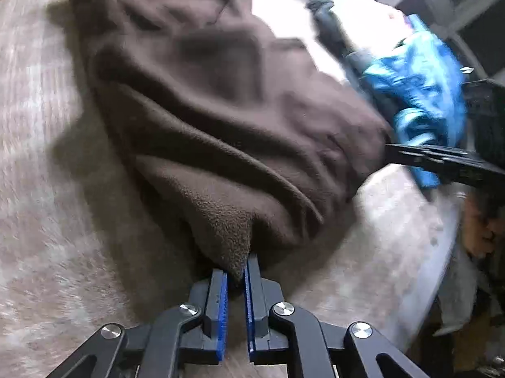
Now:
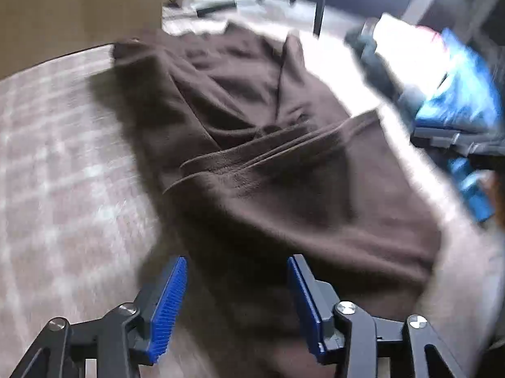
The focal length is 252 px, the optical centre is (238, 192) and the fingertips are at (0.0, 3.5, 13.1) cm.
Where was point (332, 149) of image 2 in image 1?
[243, 41]
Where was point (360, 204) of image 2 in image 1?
[271, 95]
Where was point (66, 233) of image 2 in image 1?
out of view
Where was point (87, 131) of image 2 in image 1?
[36, 41]
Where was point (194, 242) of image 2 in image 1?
[107, 109]
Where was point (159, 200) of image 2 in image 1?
[84, 91]
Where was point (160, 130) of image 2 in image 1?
[98, 36]
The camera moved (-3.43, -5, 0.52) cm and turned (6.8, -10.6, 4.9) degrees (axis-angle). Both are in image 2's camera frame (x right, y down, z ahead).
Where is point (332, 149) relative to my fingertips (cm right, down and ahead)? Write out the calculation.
In image 1: (243, 41)
Lens distortion: too large to triangulate
Estimated depth ~ 15.6 cm
Right of the camera ~ 6.2 cm
Down from the camera ~ -2.8 cm
From the fingertips = (right, down, depth) - fingertips = (6.2, -2.8, 15.6) - (0.0, 3.5, 13.1) = (6.2, -6.3, 2.5) cm
Between the fingers? no
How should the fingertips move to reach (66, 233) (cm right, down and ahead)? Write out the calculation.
In image 1: out of view, so can't triangulate
Estimated depth ~ 13.6 cm
Right of the camera ~ -11.3 cm
Down from the camera ~ 2.7 cm
From the fingertips = (right, down, depth) - fingertips = (-11.3, 2.7, 13.6) - (0.0, 3.5, 13.1) = (-11.3, -0.8, 0.5) cm
Between the fingers? no
